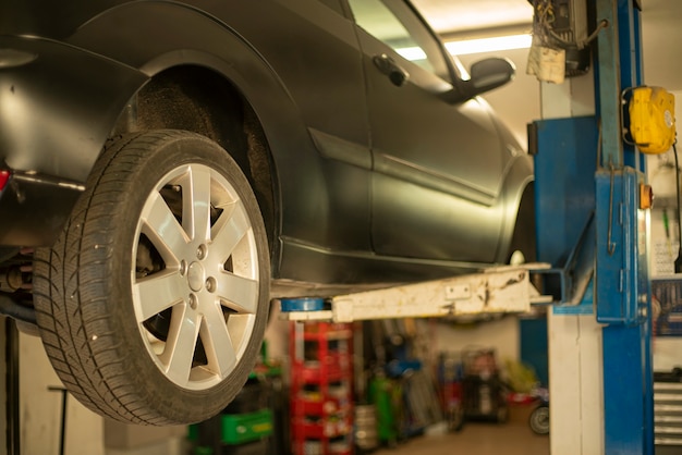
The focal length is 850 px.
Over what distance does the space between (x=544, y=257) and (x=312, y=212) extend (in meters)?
1.05

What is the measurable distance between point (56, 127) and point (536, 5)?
5.76ft

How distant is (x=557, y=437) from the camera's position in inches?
105

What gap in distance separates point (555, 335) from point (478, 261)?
468 mm

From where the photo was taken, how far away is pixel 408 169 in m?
2.43

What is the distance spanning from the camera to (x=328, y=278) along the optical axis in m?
2.09

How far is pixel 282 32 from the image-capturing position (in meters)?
1.91

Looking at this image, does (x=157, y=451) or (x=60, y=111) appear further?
(x=157, y=451)

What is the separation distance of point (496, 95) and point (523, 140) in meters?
2.00

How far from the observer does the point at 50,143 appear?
4.16 ft

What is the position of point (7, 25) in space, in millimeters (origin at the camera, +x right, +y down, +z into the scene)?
(-503, -304, 1280)

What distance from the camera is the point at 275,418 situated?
749cm

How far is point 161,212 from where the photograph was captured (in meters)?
1.48

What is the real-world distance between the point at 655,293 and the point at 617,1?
961mm

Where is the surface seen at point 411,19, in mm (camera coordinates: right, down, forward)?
(244, -724, 2949)

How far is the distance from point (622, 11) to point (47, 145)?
195 centimetres

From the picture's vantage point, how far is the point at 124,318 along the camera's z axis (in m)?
1.38

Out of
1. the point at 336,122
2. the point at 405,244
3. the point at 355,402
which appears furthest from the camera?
the point at 355,402

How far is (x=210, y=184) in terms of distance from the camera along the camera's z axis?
1621 mm

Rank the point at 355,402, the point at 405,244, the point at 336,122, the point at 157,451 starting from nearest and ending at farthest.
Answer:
the point at 336,122, the point at 405,244, the point at 157,451, the point at 355,402

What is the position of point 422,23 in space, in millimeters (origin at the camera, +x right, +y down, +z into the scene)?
(291, -732, 3045)

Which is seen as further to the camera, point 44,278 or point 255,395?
point 255,395
